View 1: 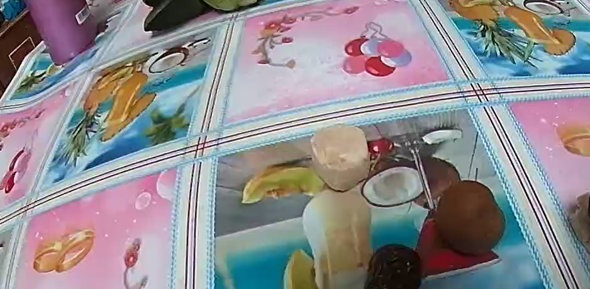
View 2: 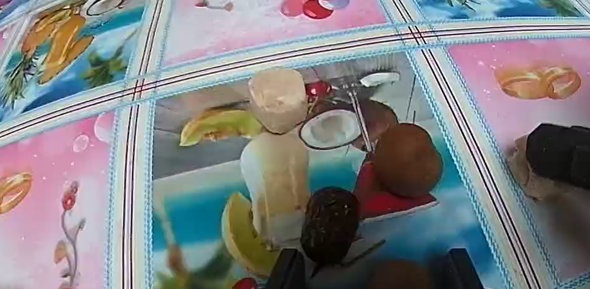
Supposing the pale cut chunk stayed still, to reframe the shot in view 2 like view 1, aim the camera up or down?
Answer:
up
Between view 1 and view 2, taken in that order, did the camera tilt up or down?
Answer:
down
